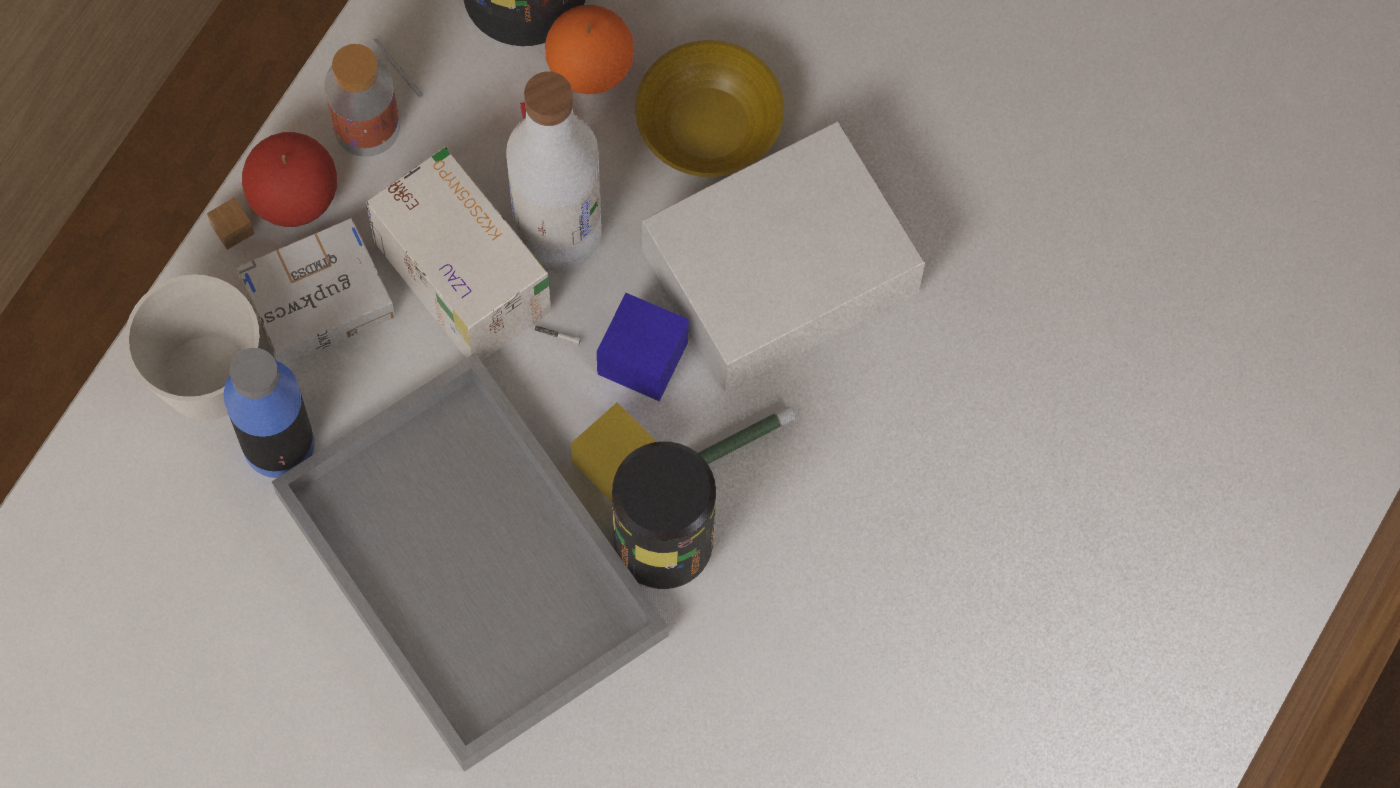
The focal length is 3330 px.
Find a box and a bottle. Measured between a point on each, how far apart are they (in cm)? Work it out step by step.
Box: at (782, 255), depth ≈ 223.3 cm
Bottle: at (267, 413), depth ≈ 212.8 cm
Offset across the image ≈ 34.8 cm
Depth offset = 223.3 − 212.8 = 10.5 cm
Straight-line distance = √(offset across the image² + depth offset²) = √(34.8² + 10.5²) = 36.3 cm
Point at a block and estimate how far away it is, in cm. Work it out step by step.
Pixel: (642, 346)
Opposite edges: (625, 386), (659, 307)
Span in the image = √((659 − 625)² + (386 − 307)²) = 86 px
True span ≈ 5.9 cm
Depth = focal length × true span ÷ span in the image = 3330 × 5.9 ÷ 86 = 228.5 cm
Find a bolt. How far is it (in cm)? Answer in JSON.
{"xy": [559, 335], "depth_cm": 226.8}
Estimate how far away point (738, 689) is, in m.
2.194
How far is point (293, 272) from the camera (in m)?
2.255
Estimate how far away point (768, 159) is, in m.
2.256
